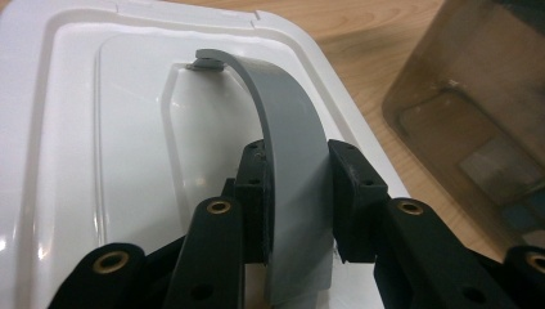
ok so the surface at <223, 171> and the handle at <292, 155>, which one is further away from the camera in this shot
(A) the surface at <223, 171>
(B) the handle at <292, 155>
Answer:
A
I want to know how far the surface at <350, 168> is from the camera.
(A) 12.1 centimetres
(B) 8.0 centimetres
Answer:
B
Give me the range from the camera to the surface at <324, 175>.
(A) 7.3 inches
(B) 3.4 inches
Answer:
B
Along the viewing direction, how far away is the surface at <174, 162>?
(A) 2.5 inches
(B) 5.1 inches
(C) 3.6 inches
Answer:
B
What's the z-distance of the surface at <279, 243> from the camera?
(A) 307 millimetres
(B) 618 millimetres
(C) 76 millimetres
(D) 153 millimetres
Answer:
C
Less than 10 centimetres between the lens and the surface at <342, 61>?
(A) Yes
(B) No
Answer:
B
